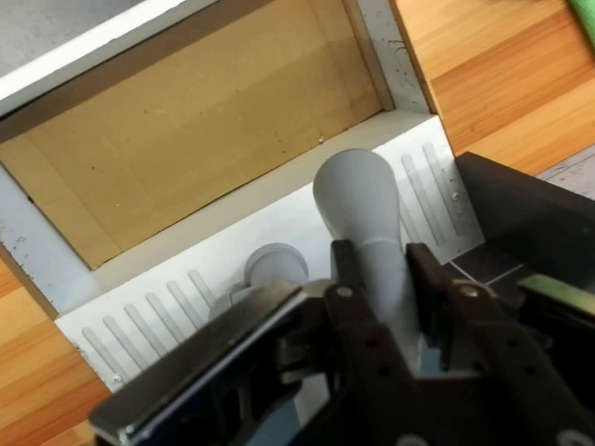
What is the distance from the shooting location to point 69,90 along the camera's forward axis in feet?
1.29

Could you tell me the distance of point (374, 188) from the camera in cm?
18.0

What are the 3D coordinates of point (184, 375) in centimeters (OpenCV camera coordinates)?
(-2.3, 3.1, 9.3)

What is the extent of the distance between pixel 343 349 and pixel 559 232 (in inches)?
8.61

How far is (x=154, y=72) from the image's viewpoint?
401 millimetres

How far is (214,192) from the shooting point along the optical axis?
1.458ft

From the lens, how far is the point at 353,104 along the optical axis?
43.7 centimetres

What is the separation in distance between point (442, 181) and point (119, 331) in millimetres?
285

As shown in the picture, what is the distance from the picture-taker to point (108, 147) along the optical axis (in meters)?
0.41

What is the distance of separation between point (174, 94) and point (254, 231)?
15.2cm

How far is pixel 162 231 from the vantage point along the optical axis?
0.45 metres

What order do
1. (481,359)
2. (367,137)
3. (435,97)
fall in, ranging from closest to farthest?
(481,359) → (435,97) → (367,137)

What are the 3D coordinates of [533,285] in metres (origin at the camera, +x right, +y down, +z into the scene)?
(0.066, 0.018, 0.126)

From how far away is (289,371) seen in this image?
0.12 metres

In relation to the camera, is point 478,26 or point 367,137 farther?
point 367,137

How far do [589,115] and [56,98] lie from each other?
43.3 cm

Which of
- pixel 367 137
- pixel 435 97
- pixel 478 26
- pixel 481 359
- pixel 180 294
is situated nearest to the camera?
pixel 481 359

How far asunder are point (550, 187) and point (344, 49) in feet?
0.76

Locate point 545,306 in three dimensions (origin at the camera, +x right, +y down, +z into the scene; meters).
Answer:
(0.065, 0.022, 0.117)

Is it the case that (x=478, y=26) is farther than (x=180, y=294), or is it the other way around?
(x=180, y=294)

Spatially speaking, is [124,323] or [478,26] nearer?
[478,26]

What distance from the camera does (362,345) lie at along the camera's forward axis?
96 millimetres

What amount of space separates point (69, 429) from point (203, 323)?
5.83 inches
